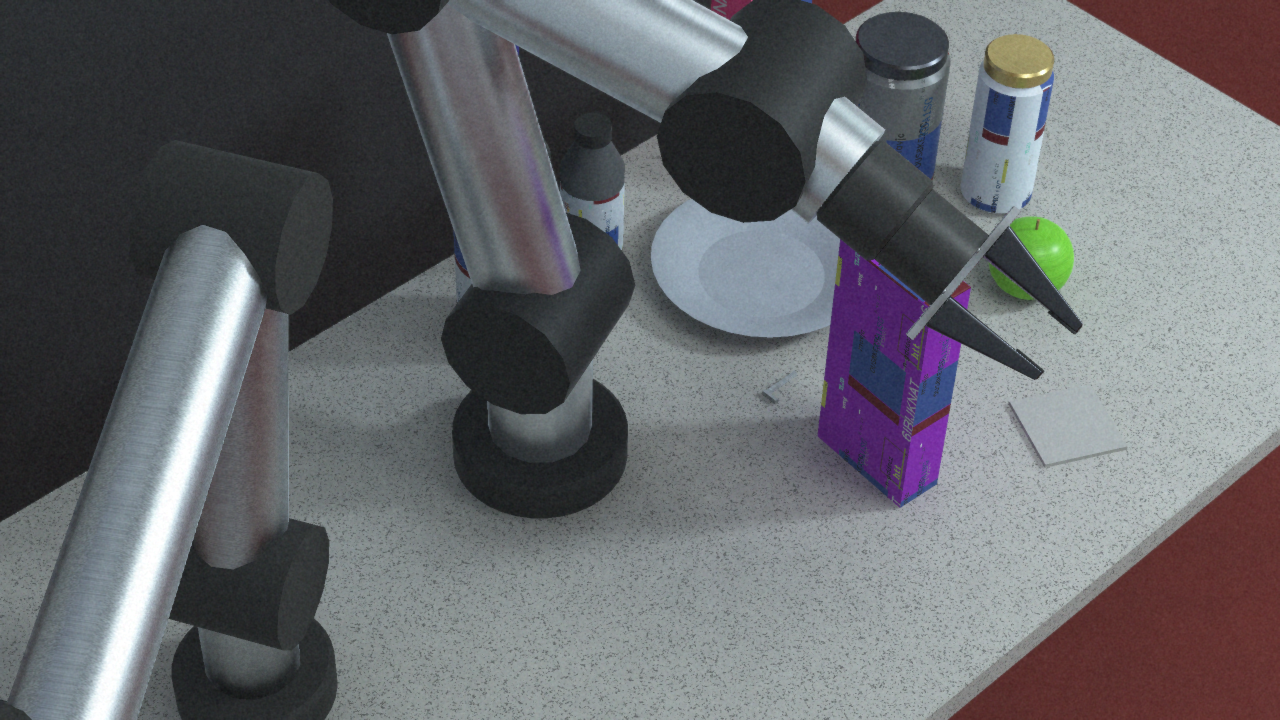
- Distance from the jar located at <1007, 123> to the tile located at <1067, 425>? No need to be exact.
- ~0.3 m
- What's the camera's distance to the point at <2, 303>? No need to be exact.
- ~2.1 m
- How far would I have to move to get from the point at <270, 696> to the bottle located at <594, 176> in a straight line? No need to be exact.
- ~0.5 m
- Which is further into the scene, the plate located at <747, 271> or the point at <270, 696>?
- the plate located at <747, 271>
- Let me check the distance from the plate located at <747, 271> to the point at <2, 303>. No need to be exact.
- ~0.7 m
